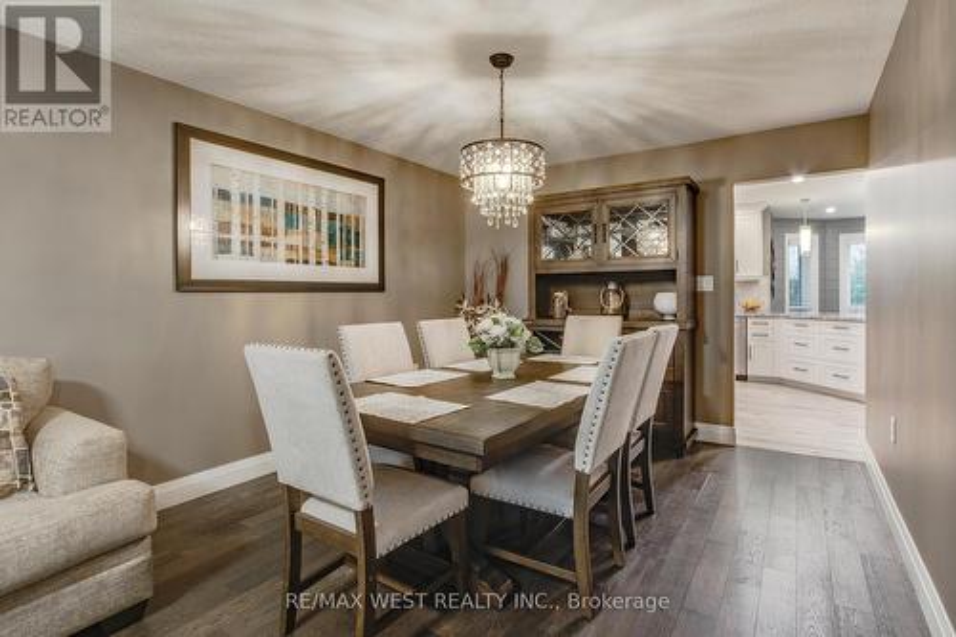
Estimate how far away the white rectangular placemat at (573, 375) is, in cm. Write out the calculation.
Edges: (549, 377), (595, 375)
Real span: about 24.7 cm
Span in pixels = sqrt((595 - 549)^2 + (377 - 375)^2) = 46 px
Focal length: about 520 px
Distance from the camera = focal length * real span / span in pixels = 520 * 24.7 / 46 = 279.2 cm
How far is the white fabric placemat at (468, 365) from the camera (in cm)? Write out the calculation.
Edges: (440, 367), (488, 364)
Real span: about 29.6 cm
Span in pixels = sqrt((488 - 440)^2 + (367 - 364)^2) = 48 px
Distance from the camera = focal length * real span / span in pixels = 520 * 29.6 / 48 = 320.7 cm
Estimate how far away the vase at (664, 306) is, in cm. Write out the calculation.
Edges: (664, 291), (664, 320)
Real span: about 22.8 cm
Span in pixels = 320 - 291 = 29 px
Distance from the camera = focal length * real span / span in pixels = 520 * 22.8 / 29 = 408.8 cm
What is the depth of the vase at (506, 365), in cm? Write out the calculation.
Edges: (487, 361), (521, 361)
Real span: about 17.5 cm
Span in pixels = 521 - 487 = 34 px
Distance from the camera = focal length * real span / span in pixels = 520 * 17.5 / 34 = 267.6 cm
